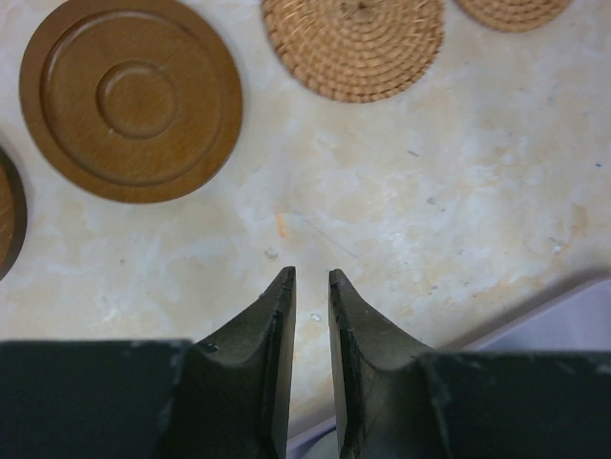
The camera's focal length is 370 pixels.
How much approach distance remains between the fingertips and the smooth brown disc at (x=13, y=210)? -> Roughly 45 mm.
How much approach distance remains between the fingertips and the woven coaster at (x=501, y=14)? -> Roughly 163 mm.
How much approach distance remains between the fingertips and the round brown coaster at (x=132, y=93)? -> Roughly 97 mm.
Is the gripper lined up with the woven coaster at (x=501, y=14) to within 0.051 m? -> Nope.
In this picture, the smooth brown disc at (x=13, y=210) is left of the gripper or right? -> For the smooth brown disc at (x=13, y=210), it's left.
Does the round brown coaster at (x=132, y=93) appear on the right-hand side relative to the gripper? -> Nope.
